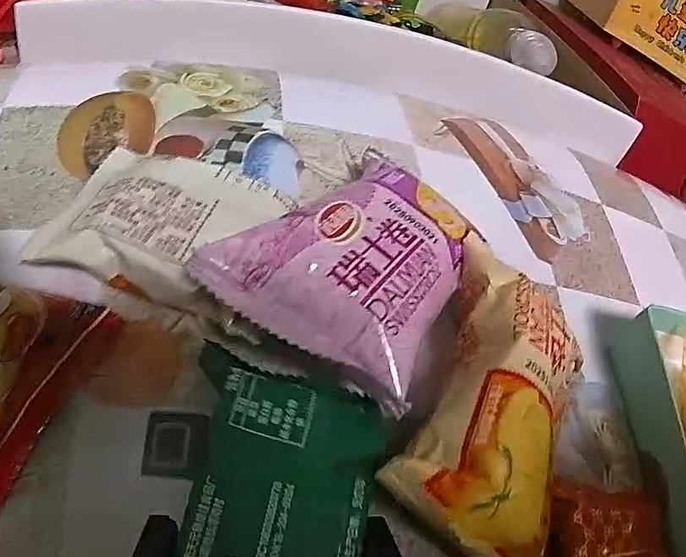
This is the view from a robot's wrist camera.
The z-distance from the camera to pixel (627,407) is 189 mm.
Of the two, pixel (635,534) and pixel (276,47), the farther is pixel (276,47).
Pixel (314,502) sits 104 mm from the camera.
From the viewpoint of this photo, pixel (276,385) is 121 mm away.
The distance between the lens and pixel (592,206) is 269 mm.
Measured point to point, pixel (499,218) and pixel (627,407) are 99 mm apart.
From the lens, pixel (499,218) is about 230 mm away.
